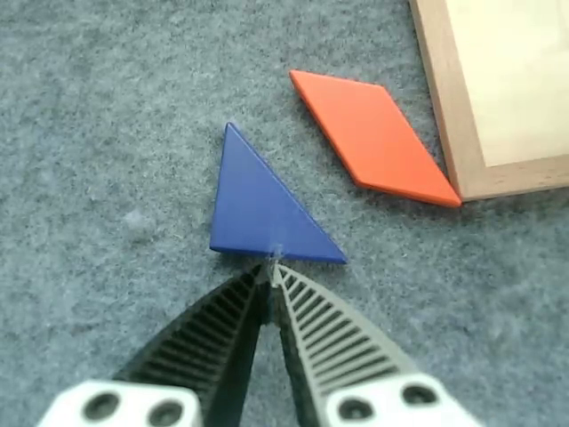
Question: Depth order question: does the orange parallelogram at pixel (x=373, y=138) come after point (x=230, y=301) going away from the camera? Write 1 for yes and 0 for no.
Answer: 1

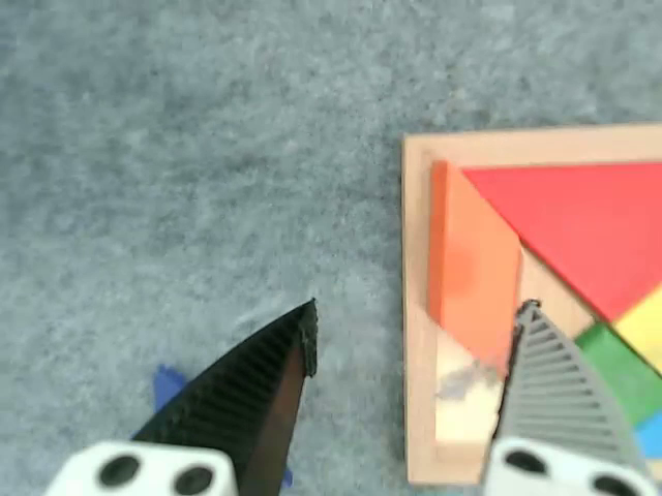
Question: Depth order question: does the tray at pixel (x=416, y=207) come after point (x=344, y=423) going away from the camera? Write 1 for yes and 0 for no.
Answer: 0

